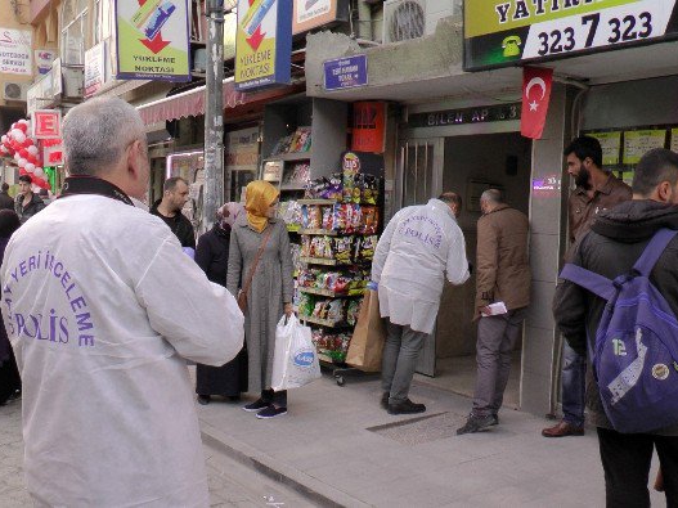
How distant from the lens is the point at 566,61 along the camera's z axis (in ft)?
16.5

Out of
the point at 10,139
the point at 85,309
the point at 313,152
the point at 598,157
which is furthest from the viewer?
the point at 10,139

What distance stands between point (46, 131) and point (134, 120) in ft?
45.8

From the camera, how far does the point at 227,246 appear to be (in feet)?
20.7

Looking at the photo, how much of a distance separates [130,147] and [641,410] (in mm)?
2091

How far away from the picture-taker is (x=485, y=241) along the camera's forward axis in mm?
5773

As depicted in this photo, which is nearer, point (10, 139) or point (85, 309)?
point (85, 309)

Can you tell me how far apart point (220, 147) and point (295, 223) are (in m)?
1.16

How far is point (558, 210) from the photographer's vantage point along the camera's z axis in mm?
5817

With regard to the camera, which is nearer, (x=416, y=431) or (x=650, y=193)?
(x=650, y=193)

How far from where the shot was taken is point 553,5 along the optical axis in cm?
478

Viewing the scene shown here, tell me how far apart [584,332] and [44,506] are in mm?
2314

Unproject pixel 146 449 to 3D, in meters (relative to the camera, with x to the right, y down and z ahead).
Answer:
(-0.52, 0.52, 1.89)

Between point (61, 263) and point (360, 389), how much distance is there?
5.34 metres

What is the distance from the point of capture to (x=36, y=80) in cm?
2202

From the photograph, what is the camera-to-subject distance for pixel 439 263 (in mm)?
5953

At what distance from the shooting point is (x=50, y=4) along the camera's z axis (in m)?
22.6

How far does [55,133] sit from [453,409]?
11.7 meters

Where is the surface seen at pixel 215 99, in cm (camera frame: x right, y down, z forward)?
(-133, -167, 766)

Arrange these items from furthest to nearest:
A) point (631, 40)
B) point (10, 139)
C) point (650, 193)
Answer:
1. point (10, 139)
2. point (631, 40)
3. point (650, 193)

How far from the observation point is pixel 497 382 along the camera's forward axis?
581cm

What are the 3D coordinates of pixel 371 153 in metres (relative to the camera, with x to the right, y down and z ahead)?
(0.34, -1.07, 7.62)

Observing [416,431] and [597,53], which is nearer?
[597,53]
